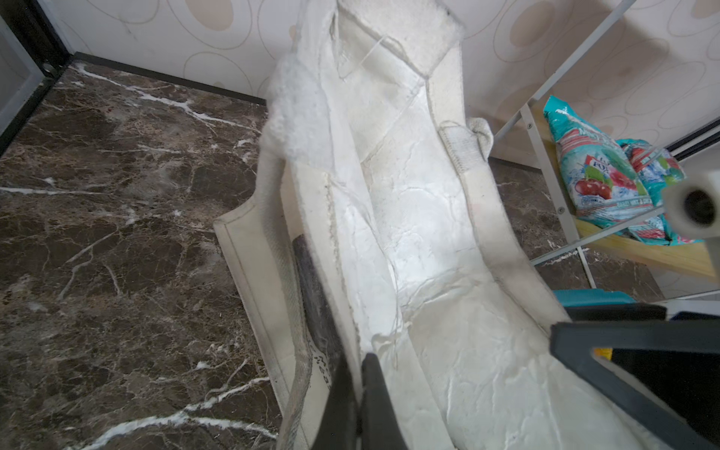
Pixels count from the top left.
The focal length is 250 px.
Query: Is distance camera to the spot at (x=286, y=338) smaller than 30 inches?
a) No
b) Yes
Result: b)
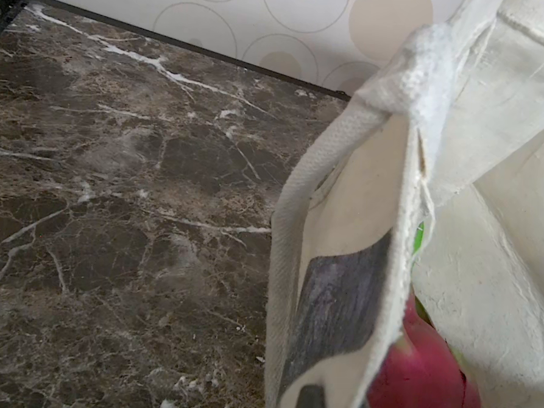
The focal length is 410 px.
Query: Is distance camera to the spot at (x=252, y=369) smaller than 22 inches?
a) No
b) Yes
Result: b)
